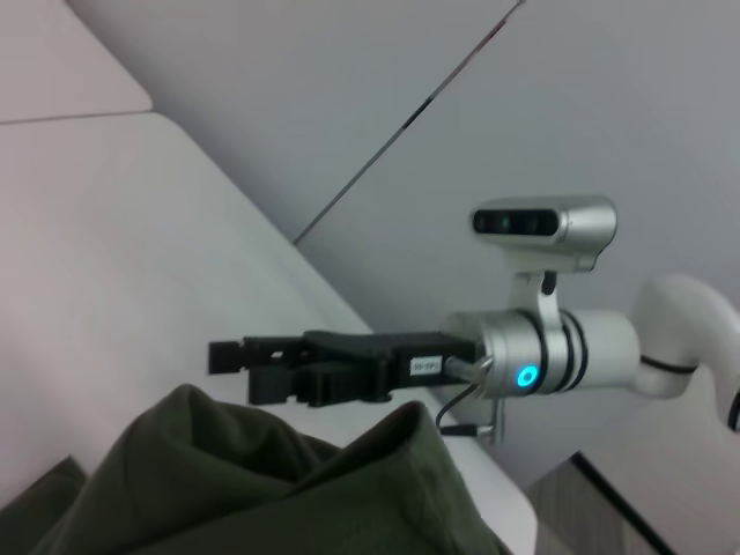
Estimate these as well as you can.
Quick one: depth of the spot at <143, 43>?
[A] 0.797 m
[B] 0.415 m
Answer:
[A] 0.797 m
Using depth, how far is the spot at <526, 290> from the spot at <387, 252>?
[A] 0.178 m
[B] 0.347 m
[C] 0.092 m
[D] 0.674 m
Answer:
[B] 0.347 m
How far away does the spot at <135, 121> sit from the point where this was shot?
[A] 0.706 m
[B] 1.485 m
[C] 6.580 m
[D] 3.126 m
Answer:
[A] 0.706 m
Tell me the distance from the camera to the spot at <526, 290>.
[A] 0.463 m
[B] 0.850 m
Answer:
[A] 0.463 m
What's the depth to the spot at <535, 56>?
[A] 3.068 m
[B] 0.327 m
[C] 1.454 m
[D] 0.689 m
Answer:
[D] 0.689 m
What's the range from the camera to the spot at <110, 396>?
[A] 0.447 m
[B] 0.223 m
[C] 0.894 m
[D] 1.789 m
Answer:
[A] 0.447 m
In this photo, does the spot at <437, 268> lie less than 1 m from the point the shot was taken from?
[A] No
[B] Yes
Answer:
[B] Yes
